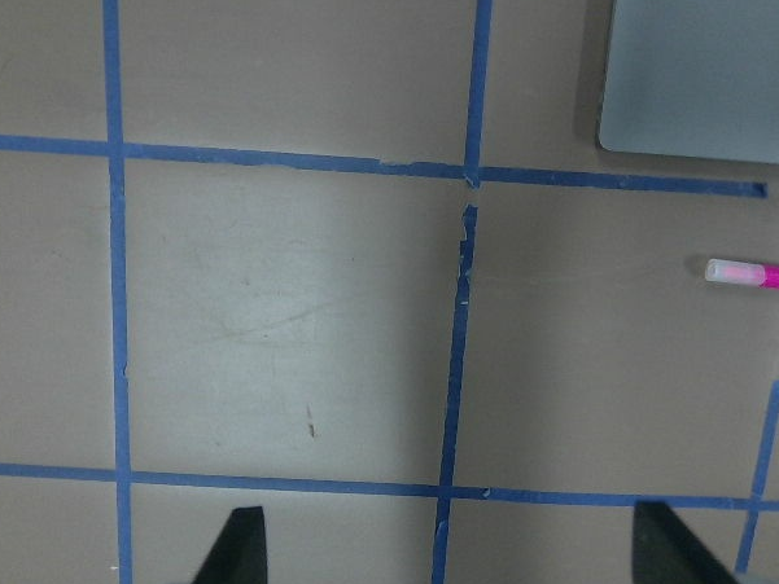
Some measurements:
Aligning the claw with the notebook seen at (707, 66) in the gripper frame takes 0.187 m to the right and 0.184 m up.
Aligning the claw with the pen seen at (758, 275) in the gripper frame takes 0.235 m to the right and 0.046 m up.
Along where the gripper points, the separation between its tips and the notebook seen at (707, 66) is 0.256 m.
